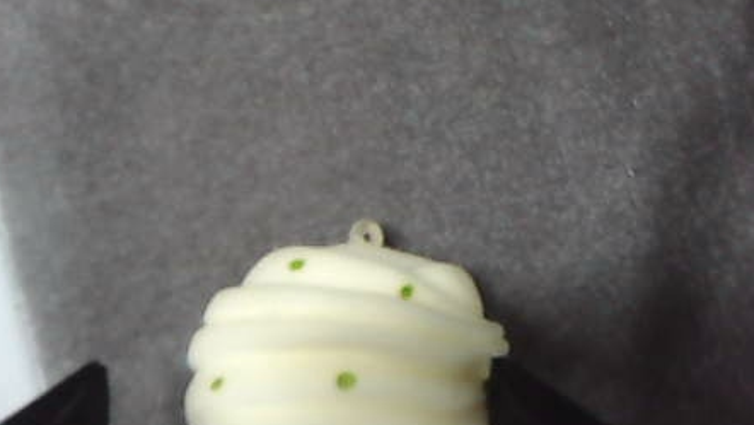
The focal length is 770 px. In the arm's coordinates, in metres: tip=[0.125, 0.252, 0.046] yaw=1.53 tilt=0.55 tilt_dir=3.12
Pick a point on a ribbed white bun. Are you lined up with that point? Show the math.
Ribbed white bun: pixel (342, 400)
Going straight down, the gripper lands at: (301, 386)
Error right in the picture ≈ 0.006 m
Error up in the picture ≈ -0.002 m
Picture right, in the arm's axes = (cos(yaw), sin(yaw)) = (cos(1.53), sin(1.53)) = (0.041, 0.999)
Picture up, in the arm's axes = (-sin(yaw), cos(yaw)) = (-0.999, 0.041)
Move = error right * picture right + error up * picture up = 0.006 * (0.041, 0.999) + (-0.002) * (-0.999, 0.041) = (0.002, 0.006) m
Target = tip + move = (0.125, 0.252) + (0.002, 0.006) = (0.127, 0.258) m
Length of the move = sqrt(0.002^2 + 0.006^2) = 0.006 m
Lined up (within 0.02 m)? 0.006 < 0.02, so yes
